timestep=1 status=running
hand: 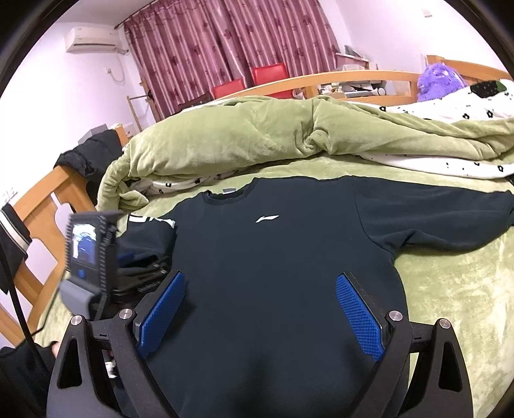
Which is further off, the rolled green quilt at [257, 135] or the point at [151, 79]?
the point at [151, 79]
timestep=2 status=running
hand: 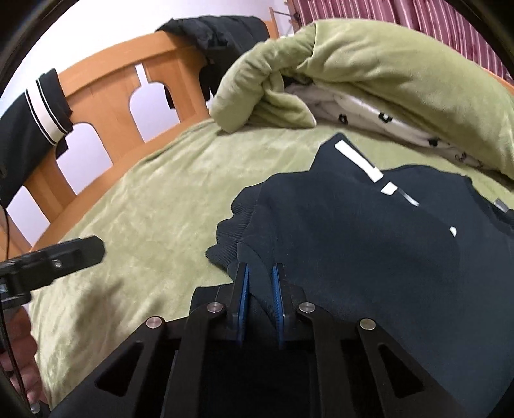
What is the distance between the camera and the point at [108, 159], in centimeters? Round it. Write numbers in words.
forty centimetres
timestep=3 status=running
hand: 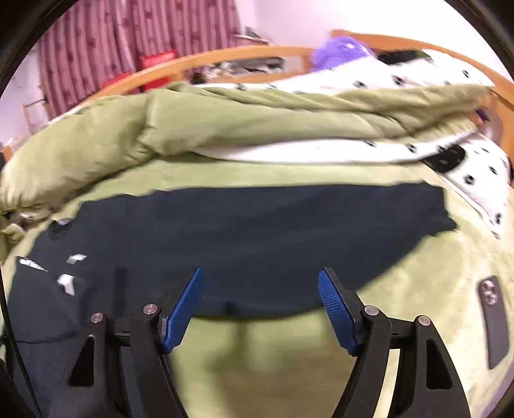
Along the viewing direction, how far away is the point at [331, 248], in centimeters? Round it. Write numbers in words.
twenty centimetres
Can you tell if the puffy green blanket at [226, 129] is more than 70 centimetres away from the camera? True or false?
false
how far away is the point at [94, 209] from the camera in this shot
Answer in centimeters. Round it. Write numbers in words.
thirty-one centimetres
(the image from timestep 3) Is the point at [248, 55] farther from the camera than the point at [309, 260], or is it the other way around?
the point at [248, 55]
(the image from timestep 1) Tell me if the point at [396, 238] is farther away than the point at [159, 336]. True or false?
true
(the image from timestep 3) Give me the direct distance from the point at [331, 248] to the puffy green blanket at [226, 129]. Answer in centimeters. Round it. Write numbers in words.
twenty-eight centimetres
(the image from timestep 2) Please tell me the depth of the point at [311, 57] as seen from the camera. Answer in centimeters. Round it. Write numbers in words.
twenty-eight centimetres
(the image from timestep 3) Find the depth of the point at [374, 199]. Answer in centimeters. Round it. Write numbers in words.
twenty-five centimetres
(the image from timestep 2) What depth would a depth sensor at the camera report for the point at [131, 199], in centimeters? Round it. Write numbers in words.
thirty-five centimetres
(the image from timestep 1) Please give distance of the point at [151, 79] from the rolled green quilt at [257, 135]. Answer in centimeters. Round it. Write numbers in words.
two hundred thirty-three centimetres
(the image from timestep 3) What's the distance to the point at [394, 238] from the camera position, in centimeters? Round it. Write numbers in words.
twenty centimetres
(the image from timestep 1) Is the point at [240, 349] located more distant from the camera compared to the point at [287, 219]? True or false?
false
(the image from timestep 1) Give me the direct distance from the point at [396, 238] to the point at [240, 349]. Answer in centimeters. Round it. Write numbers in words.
twenty-five centimetres
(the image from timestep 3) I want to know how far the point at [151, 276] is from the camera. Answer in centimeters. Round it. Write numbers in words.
twenty centimetres
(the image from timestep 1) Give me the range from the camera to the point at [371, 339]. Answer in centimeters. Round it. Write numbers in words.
six centimetres
